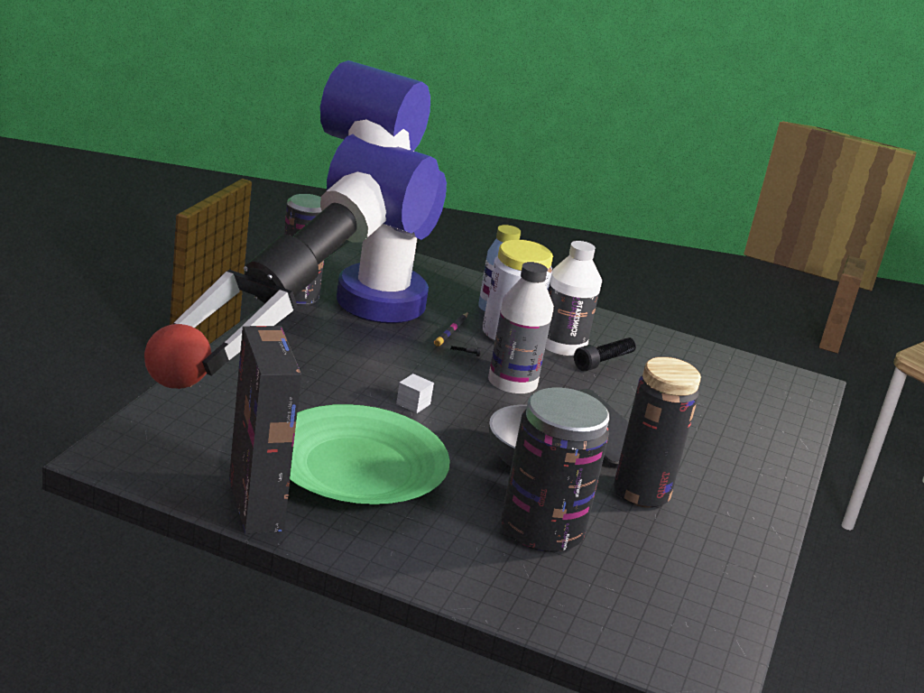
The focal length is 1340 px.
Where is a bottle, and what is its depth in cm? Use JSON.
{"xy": [573, 300], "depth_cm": 165.4}
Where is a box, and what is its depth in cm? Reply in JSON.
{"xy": [264, 428], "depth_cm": 120.9}
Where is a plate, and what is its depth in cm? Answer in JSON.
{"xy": [365, 455], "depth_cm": 140.5}
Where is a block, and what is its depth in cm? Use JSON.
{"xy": [414, 393], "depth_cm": 149.8}
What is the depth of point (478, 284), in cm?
183.8
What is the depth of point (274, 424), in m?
1.210
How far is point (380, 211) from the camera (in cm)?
146.2
